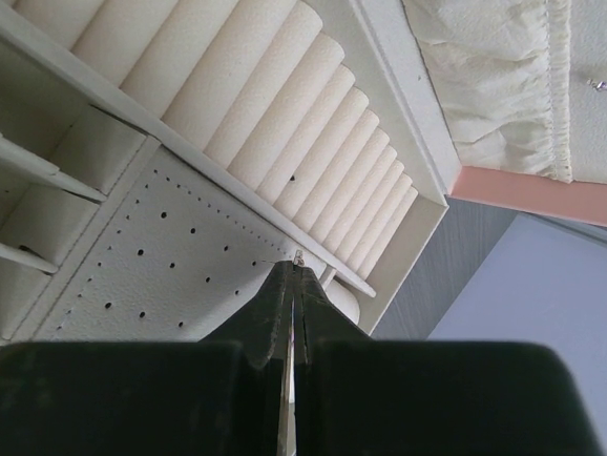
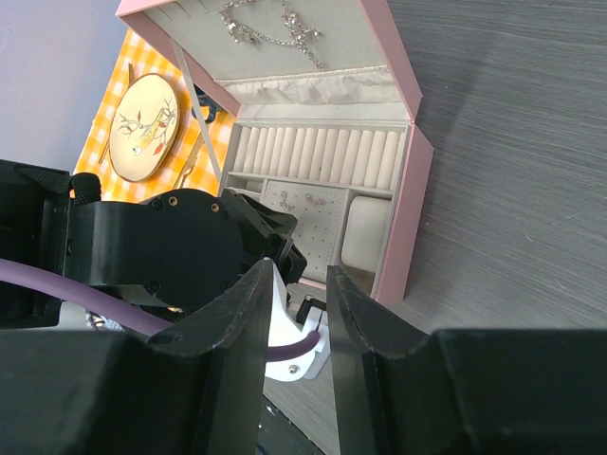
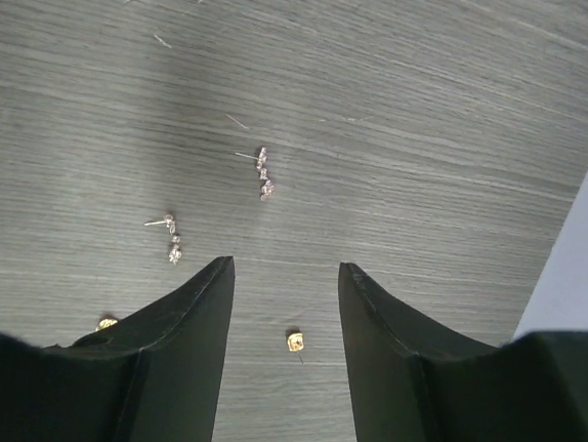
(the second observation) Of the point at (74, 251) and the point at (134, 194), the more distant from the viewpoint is the point at (134, 194).
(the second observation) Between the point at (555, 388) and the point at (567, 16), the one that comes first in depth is the point at (555, 388).
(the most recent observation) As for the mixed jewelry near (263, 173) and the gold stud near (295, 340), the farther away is the gold stud.
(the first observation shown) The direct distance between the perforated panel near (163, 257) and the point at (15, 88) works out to 0.06 m.
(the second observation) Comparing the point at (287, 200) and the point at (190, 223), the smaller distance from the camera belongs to the point at (190, 223).
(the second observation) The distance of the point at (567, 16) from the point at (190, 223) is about 0.41 m.
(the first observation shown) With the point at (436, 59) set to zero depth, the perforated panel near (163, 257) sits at -0.04 m.
